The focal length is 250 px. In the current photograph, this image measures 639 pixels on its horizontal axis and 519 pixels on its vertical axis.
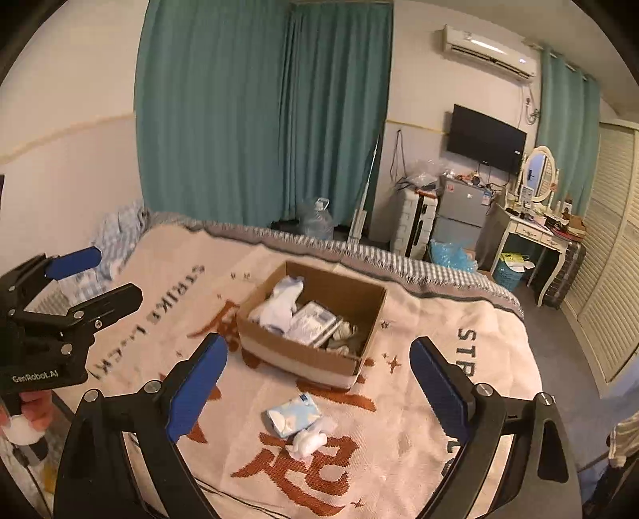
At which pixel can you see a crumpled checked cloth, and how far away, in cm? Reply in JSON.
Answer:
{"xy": [116, 240], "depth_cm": 62.2}

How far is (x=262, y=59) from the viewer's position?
135.0 cm

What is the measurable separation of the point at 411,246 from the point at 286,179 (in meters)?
1.34

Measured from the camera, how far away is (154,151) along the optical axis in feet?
2.92

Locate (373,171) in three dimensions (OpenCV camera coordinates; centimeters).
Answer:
(48.7, -87.5, 206.7)

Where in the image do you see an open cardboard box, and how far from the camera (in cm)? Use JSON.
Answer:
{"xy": [304, 359], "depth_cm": 36.2}

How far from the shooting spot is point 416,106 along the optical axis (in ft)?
5.38

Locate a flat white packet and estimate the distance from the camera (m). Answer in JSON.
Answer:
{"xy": [314, 321], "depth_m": 0.449}

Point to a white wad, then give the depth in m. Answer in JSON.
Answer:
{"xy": [308, 441], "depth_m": 0.281}

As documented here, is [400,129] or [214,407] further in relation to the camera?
[400,129]

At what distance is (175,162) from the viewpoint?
105.4 centimetres

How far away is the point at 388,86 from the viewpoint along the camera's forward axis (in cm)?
162.7

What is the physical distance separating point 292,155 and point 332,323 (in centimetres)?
209.3

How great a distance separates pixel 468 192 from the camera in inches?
60.08

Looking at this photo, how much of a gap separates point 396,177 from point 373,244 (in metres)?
0.66

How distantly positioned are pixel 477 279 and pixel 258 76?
1906 mm

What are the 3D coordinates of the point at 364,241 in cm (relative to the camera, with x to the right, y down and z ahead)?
(43.2, -25.5, 232.0)

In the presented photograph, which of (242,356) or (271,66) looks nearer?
(242,356)

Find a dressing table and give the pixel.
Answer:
[535, 232]

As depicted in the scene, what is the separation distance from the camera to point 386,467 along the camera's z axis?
0.854 ft

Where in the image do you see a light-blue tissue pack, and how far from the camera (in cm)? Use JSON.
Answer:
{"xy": [294, 413], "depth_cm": 32.2}

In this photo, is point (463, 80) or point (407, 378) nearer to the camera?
point (407, 378)

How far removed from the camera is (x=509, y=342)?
0.42 metres
